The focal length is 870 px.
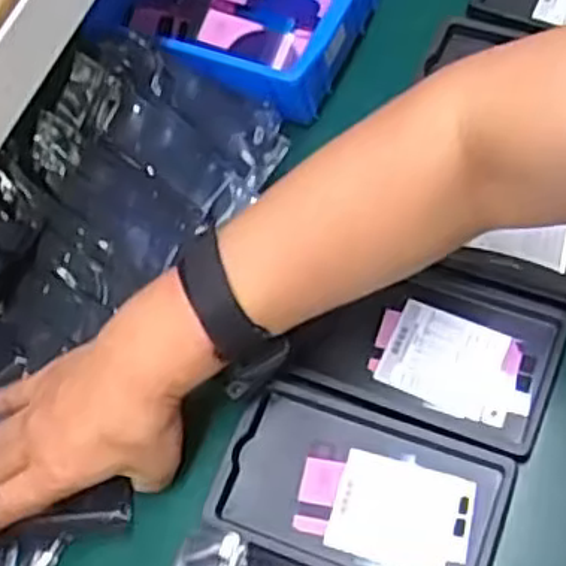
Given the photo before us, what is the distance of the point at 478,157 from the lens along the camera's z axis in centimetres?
40.1

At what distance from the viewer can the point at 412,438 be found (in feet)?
1.656

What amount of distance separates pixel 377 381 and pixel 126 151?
0.741ft

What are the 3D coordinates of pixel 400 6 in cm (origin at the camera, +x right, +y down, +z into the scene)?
(13.4, -31.4, 97.7)

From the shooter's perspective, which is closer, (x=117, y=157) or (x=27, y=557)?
(x=27, y=557)

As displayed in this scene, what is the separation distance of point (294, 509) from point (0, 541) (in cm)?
17.0

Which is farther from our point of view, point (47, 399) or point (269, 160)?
point (269, 160)

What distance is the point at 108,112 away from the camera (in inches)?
23.19

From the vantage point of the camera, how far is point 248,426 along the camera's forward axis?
51.7 centimetres

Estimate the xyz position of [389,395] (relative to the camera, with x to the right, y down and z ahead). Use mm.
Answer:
(63, 66, 513)

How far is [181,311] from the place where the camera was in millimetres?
443

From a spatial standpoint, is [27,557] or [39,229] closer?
[27,557]

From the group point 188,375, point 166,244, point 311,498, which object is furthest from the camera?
point 166,244

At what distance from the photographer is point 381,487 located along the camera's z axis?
50.1cm

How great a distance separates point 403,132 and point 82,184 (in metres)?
0.257

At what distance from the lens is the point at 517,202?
0.409m

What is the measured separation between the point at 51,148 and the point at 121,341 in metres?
0.202

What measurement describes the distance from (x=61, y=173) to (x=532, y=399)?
13.28 inches

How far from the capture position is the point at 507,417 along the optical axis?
502 millimetres

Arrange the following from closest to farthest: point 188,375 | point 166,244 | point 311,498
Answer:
1. point 188,375
2. point 311,498
3. point 166,244

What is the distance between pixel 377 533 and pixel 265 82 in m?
0.295

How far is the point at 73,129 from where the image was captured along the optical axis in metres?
0.595

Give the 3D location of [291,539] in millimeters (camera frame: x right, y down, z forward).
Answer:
(5, 144, 495)
